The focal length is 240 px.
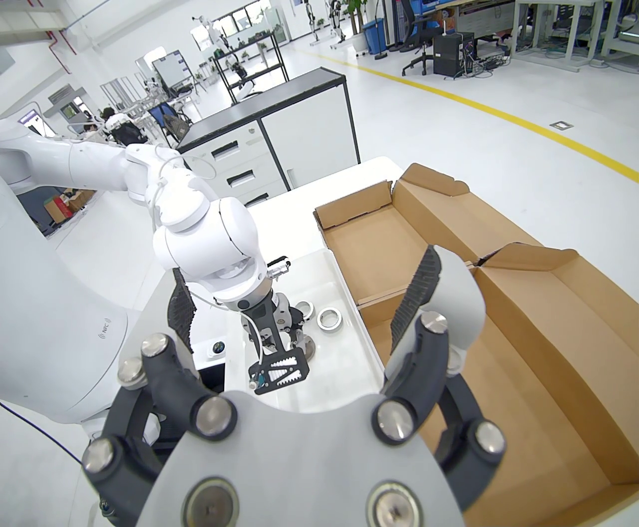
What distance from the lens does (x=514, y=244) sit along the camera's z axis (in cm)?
37.6

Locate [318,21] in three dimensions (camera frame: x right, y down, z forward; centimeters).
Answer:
(27.7, -541.9, 535.1)

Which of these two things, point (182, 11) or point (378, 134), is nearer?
point (378, 134)

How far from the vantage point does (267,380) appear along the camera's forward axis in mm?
279

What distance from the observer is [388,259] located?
53.4 cm

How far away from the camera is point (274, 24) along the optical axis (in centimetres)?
523.8

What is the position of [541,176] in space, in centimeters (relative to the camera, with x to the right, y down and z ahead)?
(150.3, -49.5, 142.8)

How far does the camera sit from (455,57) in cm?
268.1

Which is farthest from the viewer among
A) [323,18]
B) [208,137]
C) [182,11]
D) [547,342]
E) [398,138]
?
[323,18]

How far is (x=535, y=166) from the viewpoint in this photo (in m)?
1.496

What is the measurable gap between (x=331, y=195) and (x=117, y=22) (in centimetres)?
735.2

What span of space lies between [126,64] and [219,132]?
671.6 cm

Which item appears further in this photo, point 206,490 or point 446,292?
point 446,292

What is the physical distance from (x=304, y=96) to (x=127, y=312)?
3.009 feet

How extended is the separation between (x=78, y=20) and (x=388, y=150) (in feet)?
23.575

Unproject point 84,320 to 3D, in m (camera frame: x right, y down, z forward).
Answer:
(-0.366, 0.109, 0.384)

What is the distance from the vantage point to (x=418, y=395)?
0.060 metres

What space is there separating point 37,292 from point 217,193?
0.865 m

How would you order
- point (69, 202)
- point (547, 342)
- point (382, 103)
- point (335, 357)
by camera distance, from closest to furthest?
point (547, 342), point (335, 357), point (382, 103), point (69, 202)

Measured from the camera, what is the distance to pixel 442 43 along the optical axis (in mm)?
2763

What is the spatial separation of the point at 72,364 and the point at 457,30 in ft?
14.650

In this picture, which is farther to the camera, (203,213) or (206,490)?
(203,213)

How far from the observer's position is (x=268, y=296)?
0.320 metres
